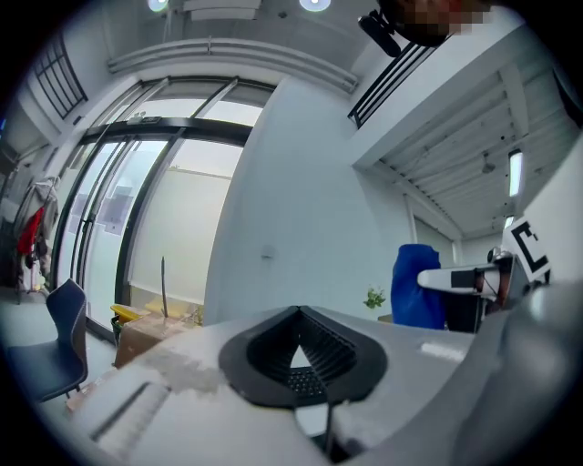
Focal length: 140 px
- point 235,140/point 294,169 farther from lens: Point 235,140
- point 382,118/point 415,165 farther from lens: Point 415,165
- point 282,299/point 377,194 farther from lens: Point 377,194
